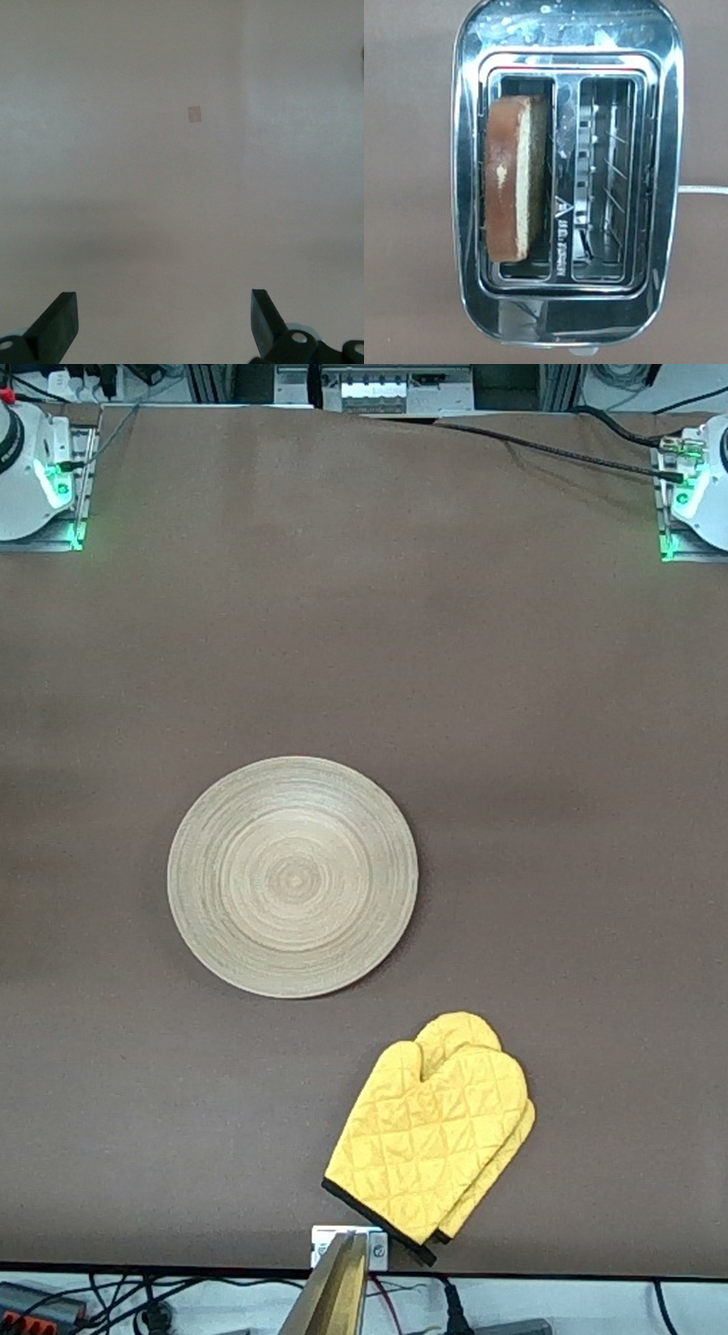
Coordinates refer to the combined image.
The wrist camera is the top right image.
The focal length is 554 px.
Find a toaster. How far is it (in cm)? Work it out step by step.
Pixel: (567, 34)
Edges: (451, 168), (680, 168)
Size in pixels = 680 - 451 = 229 px
True size ≈ 15.5 cm
Distance from the camera = focal length × true size / size in pixels = 554 × 15.5 / 229 = 37.5 cm
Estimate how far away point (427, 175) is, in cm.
56.0
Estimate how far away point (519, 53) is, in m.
0.354
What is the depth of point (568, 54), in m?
0.352
